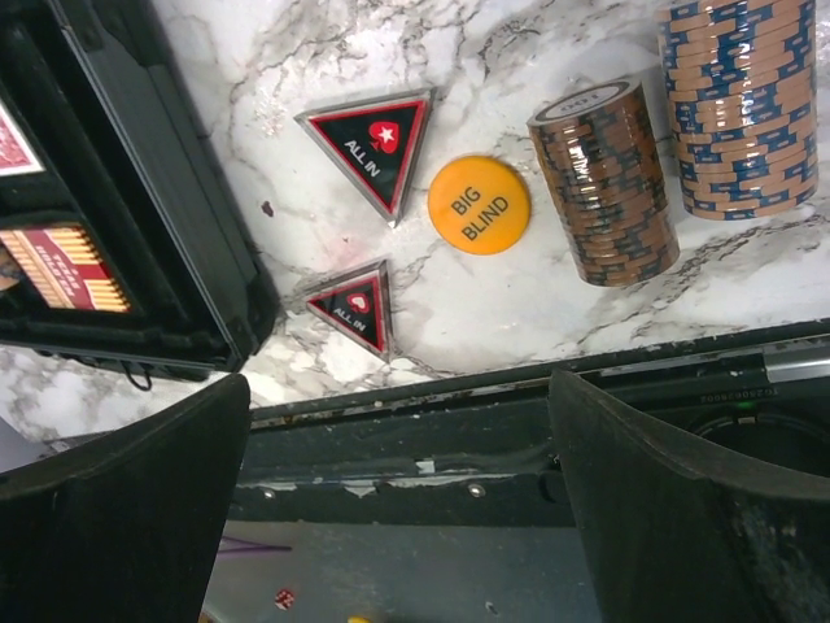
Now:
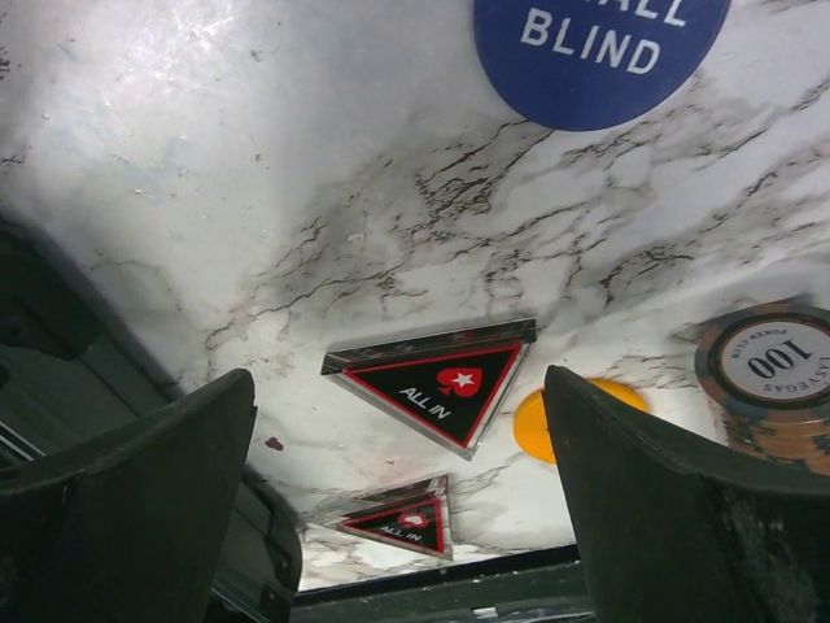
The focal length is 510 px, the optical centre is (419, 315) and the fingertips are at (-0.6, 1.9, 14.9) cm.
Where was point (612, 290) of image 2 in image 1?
[488, 62]
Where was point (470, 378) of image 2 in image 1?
[390, 133]
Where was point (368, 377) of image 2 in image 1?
[325, 126]
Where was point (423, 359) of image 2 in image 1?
[359, 110]
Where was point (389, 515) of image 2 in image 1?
[341, 293]
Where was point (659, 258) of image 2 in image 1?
[516, 32]
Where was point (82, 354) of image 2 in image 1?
[149, 68]
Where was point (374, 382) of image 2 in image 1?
[328, 132]
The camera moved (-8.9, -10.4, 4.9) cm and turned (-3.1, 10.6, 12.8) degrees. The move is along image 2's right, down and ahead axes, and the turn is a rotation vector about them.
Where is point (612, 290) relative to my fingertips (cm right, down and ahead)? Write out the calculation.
In image 1: (488, 62)
Lens distortion: small
Without the rotation = (488, 62) rotated by (3.1, -10.6, -12.8) degrees = (332, 27)
Disparity in x = 332 − 612 = -280 px
Pixels from centre = 332 − 419 = -87 px
Depth = (focal length × move right − pixels from centre × move ahead) / disparity = (510 × (-8.9) − (-87) × 4.9) / (-280) = (-4539 − (-426.3)) / (-280) = -4112.7 / (-280) = 14.7 cm
Right of the camera = (x − centre x) × depth / focal length = (612 − 419) × 14.7 / 510 = 5.6 cm
Down from the camera = (y − centre y) × depth / focal length = (290 − 315) × 14.7 / 510 = -0.7 cm
From the fingertips = (right, down, depth) − fingertips = (5.6, -0.7, 14.7) − (-0.6, 1.9, 14.9) = (6.2, -2.6, -0.2) cm
Between the fingers? no
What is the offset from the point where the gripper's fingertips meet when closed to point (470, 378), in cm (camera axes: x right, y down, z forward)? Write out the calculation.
In image 1: (390, 133)
Lens distortion: small
Without the rotation = (390, 133) rotated by (3.1, -10.6, -12.8) degrees = (247, 117)
Disparity in y = 117 − 378 = -261 px
Pixels from centre = 117 − 315 = -198 px
Depth = (focal length × move down − pixels from centre × move ahead) / disparity = (510 × (-10.4) − (-198) × 4.9) / (-261) = (-5304 − (-970.2)) / (-261) = -4333.8 / (-261) = 16.6 cm
Right of the camera = (x − centre x) × depth / focal length = (470 − 419) × 16.6 / 510 = 1.7 cm
Down from the camera = (y − centre y) × depth / focal length = (378 − 315) × 16.6 / 510 = 2.1 cm
From the fingertips = (right, down, depth) − fingertips = (1.7, 2.1, 16.6) − (-0.6, 1.9, 14.9) = (2.3, 0.2, 1.7) cm
Between the fingers? maybe
